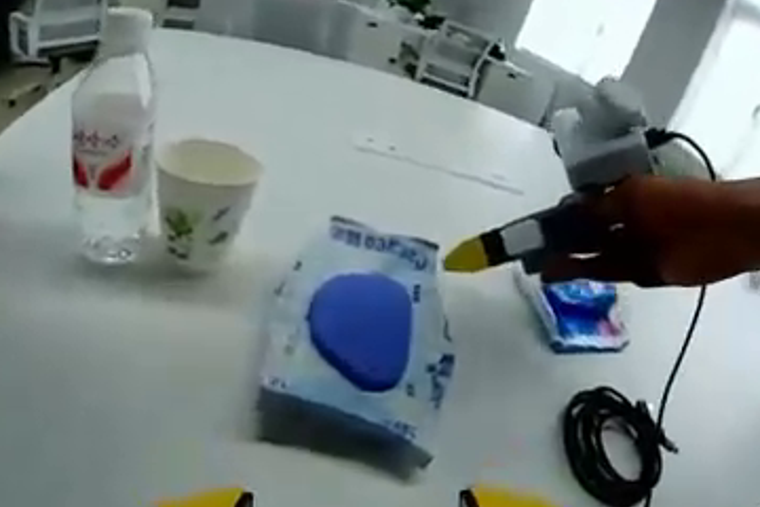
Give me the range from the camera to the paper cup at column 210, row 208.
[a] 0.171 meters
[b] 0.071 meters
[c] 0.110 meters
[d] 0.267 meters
d

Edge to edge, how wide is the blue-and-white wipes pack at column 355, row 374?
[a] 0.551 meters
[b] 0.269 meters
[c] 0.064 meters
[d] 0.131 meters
d

